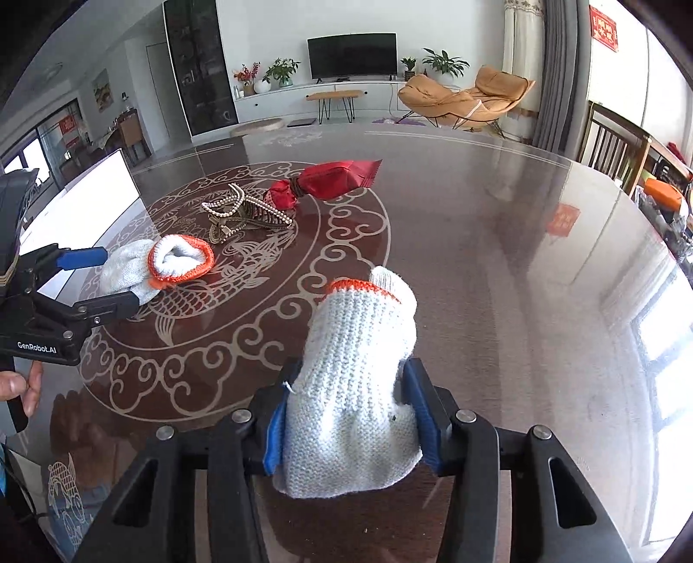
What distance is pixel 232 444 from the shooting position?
6.1 centimetres

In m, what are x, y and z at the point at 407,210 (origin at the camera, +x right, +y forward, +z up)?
(0.055, 0.247, 0.081)

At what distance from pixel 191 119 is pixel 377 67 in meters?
2.517

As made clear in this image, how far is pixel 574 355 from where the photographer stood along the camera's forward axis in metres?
0.133

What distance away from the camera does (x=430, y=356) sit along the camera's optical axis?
14.8 cm

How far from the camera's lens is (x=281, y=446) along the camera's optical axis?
0.074 metres

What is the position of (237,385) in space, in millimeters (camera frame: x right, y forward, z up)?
(-69, 142, -56)

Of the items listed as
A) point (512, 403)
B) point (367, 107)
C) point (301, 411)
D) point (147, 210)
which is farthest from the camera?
point (367, 107)

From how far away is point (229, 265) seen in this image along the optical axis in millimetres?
213

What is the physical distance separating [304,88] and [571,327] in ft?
10.412

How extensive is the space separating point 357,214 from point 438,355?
158mm

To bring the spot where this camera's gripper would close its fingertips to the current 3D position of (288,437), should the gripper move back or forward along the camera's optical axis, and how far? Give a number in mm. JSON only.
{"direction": "back", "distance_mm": 53}

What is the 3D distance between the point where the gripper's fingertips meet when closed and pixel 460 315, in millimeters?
82

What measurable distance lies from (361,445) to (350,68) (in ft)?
10.375

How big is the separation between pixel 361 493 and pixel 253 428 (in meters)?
0.072

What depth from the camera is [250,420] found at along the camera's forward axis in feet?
0.237

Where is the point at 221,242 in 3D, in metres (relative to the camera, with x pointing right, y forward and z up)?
(-0.130, 0.237, 0.051)

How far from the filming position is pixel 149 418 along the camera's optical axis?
0.412ft

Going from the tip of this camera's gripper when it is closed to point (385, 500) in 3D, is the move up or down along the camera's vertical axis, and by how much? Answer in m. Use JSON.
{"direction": "down", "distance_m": 0.064}

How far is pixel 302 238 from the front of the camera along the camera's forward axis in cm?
22.8

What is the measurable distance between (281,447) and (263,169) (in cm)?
41.5

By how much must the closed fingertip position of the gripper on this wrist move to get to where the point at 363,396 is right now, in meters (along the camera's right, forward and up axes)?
(0.003, -0.042, 0.000)

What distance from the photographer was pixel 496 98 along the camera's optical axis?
1.322 m

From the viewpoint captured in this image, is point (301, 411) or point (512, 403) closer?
point (301, 411)

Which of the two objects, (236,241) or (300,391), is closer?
(300,391)

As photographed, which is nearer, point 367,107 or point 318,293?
point 318,293

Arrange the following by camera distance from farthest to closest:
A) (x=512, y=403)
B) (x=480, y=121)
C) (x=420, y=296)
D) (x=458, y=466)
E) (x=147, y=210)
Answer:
(x=480, y=121), (x=147, y=210), (x=420, y=296), (x=512, y=403), (x=458, y=466)
